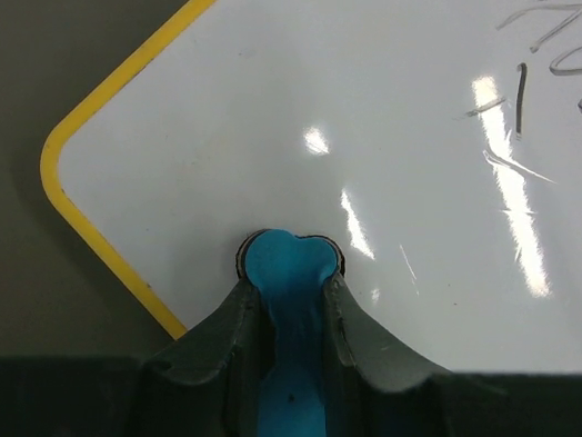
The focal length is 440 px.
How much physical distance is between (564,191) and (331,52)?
0.307ft

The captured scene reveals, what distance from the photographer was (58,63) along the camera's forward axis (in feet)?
0.582

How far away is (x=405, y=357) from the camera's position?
0.082m

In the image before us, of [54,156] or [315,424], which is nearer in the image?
[315,424]

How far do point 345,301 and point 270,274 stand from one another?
0.028 metres

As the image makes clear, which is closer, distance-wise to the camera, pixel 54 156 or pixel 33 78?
pixel 54 156

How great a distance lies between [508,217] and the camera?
14.9 centimetres

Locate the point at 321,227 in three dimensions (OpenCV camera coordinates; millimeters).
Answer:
(10, 3, 150)

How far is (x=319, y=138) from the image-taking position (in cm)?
15.0

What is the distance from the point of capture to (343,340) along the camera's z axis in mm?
93

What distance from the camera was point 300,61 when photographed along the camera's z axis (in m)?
0.150

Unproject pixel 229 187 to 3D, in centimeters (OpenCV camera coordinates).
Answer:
(-2.1, -1.1, 15.0)

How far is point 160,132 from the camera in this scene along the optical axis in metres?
0.149

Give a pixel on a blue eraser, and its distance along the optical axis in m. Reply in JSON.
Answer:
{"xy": [289, 282], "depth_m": 0.134}

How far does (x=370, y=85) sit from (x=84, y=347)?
5.46 inches

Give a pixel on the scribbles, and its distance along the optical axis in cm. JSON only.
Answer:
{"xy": [567, 60], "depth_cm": 15.2}

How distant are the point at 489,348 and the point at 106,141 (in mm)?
151

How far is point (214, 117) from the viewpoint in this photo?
150 millimetres

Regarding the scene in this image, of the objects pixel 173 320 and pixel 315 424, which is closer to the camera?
pixel 315 424
